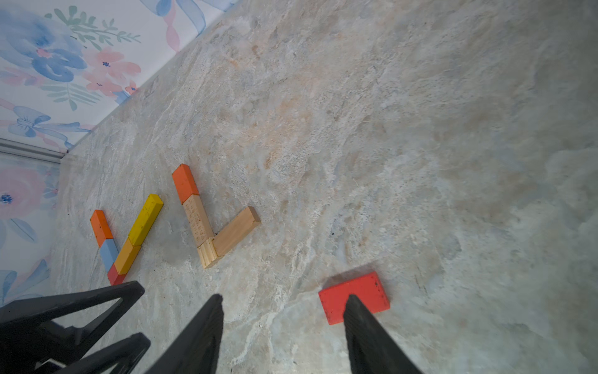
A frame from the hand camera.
depth from camera for the spot at column 97, row 173
(A) 863 mm (B) 522 mm (C) 191 mm (D) 316 mm
(B) 522 mm

depth from camera for the spot at column 426, row 260
(A) 369 mm (B) 193 mm
(B) 193 mm

depth from camera for the spot at column 151, row 136
(A) 437 mm (B) 722 mm
(A) 437 mm

depth from camera for the spot at column 237, row 303
(A) 460 mm (B) 278 mm
(B) 278 mm

